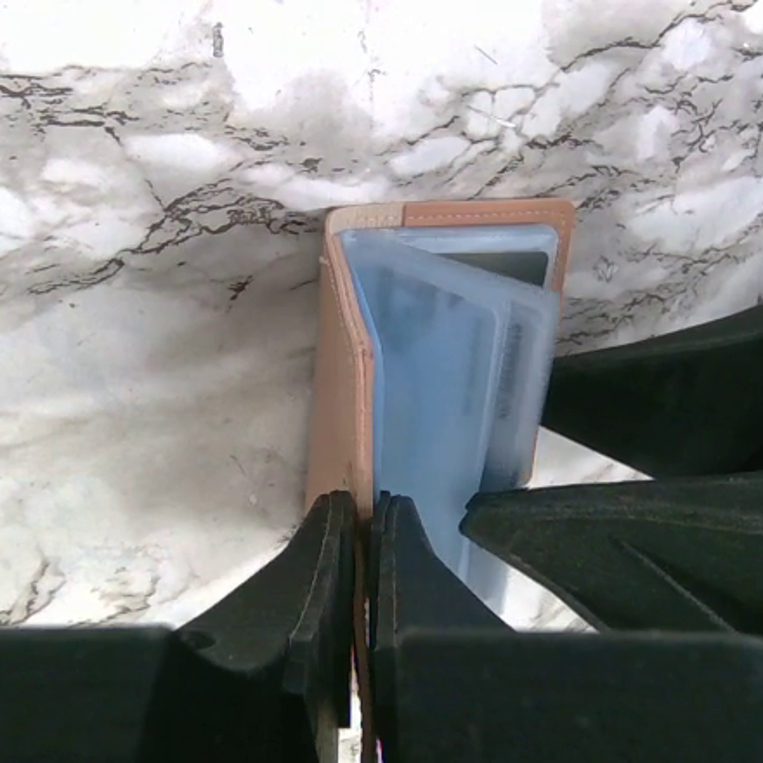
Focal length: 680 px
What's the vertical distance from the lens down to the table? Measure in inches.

6.6

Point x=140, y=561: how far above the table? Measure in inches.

0.0

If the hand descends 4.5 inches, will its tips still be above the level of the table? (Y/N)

N

